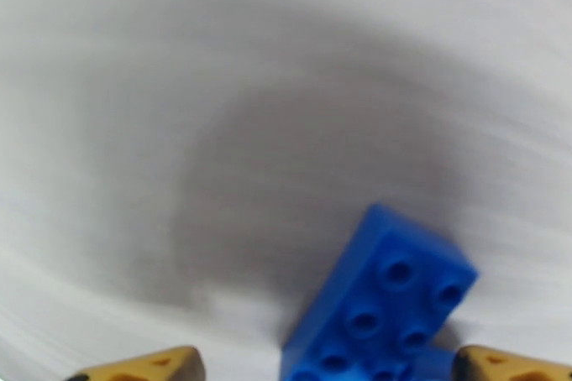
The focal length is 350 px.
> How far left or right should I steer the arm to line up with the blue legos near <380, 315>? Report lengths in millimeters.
right by 13
